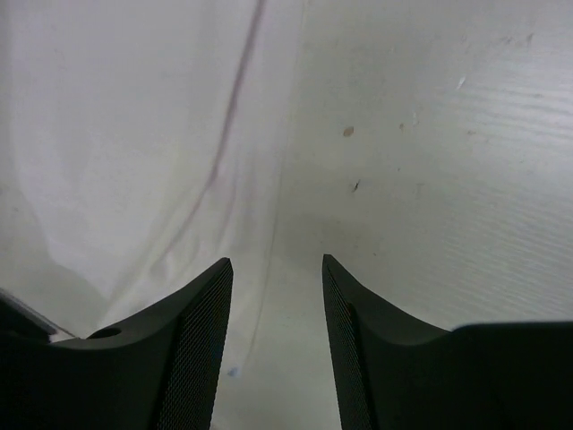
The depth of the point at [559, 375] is 3.0 cm.
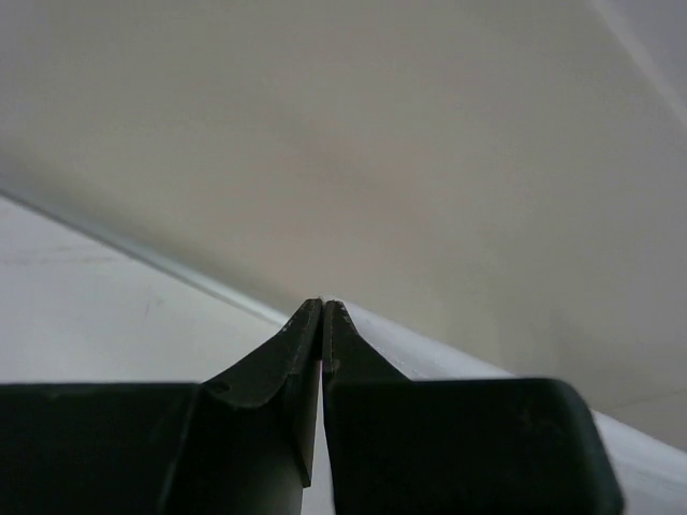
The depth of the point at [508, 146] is 41.5 cm.
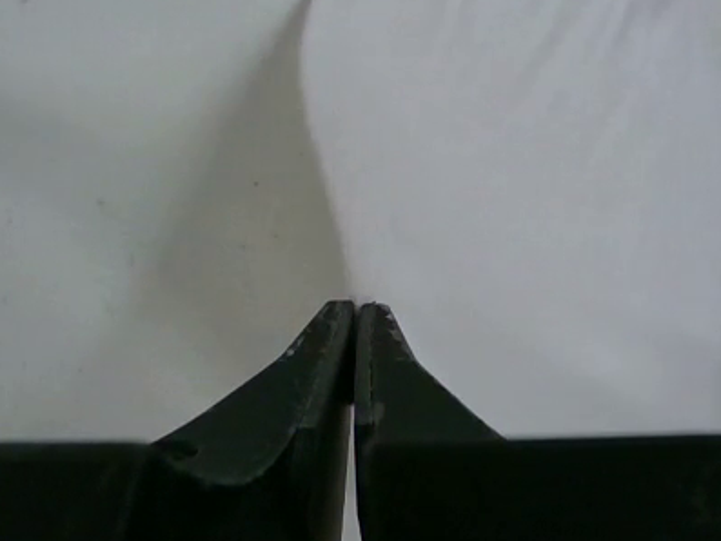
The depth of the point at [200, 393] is 28.6 cm.
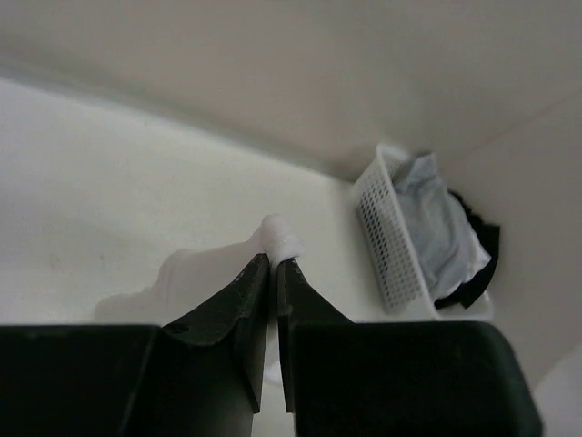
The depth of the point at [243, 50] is 44.1 cm.
